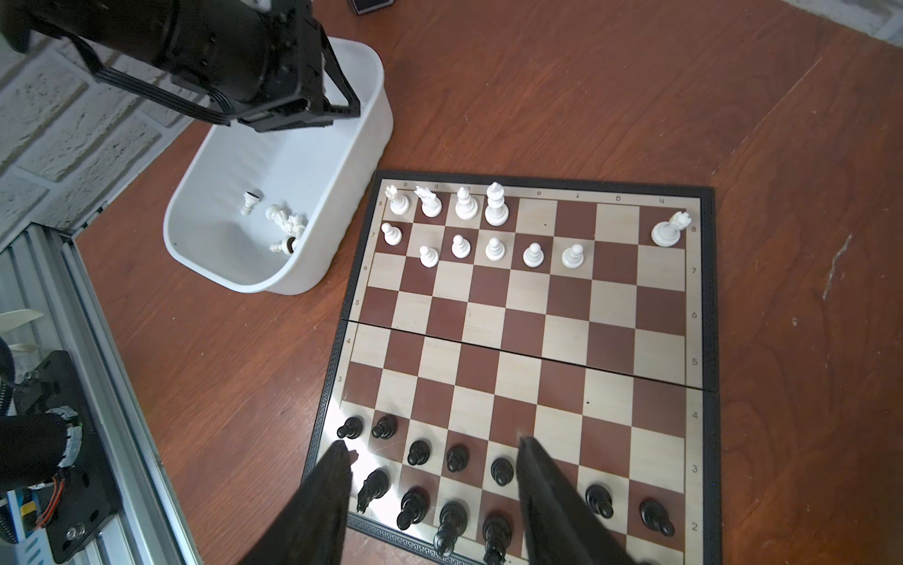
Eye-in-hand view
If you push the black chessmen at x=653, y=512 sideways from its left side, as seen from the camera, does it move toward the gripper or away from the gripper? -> away from the gripper
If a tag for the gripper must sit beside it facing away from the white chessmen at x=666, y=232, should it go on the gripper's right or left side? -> left
